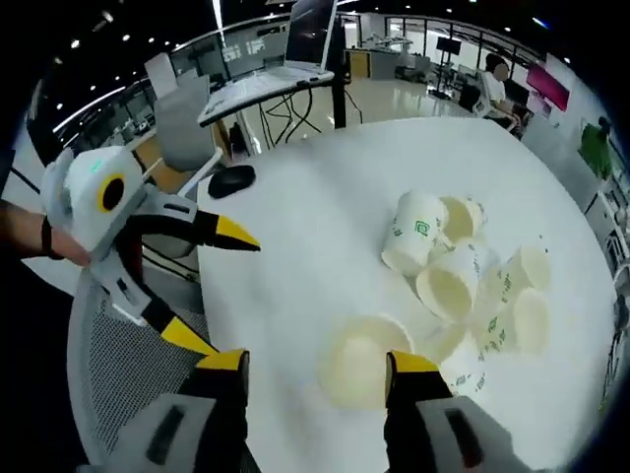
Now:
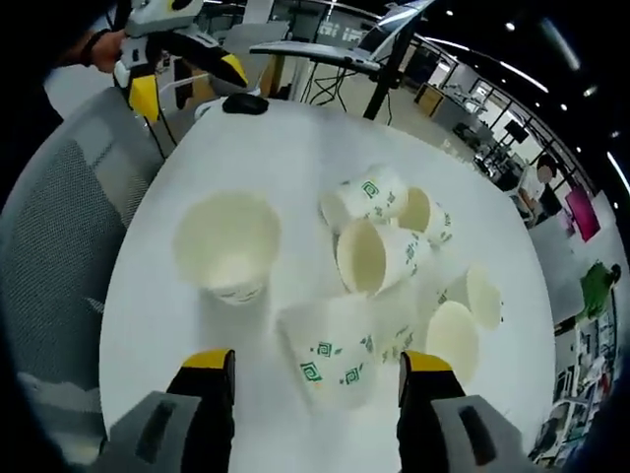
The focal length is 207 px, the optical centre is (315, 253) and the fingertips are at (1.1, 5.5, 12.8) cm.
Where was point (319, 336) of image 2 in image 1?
[455, 374]
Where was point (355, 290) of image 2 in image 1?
[446, 316]
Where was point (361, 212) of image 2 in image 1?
[425, 252]
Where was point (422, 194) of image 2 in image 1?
[456, 201]
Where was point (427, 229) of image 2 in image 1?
[474, 230]
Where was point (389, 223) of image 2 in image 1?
[447, 248]
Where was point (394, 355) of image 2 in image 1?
[493, 346]
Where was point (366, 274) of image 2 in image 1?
[452, 302]
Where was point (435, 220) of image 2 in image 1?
[476, 219]
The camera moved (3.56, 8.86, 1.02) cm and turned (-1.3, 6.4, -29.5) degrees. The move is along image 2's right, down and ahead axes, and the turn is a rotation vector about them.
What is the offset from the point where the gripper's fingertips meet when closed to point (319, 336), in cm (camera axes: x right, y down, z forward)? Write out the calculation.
Match in image 1: (455, 374)
Lens distortion: too large to triangulate
Estimated depth ≈ 12.4 cm
Right of the camera ≈ 0.2 cm
Down from the camera ≈ 5.3 cm
From the fingertips = (right, down, depth) − fingertips = (0.2, 5.3, 12.4) − (1.1, 5.5, 12.8) = (-0.9, -0.2, -0.4) cm
Between the fingers? yes
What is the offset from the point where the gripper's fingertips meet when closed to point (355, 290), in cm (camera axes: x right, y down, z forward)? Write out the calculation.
Match in image 1: (446, 316)
Lens distortion: too large to triangulate
Estimated depth ≈ 20.7 cm
Right of the camera = (x − centre x) × depth / focal length = (355 − 315) × 20.7 / 207 = 4.0 cm
Down from the camera = (y − centre y) × depth / focal length = (290 − 253) × 20.7 / 207 = 3.7 cm
From the fingertips = (right, down, depth) − fingertips = (4.0, 3.7, 20.7) − (1.1, 5.5, 12.8) = (2.9, -1.8, 7.9) cm
Between the fingers? no
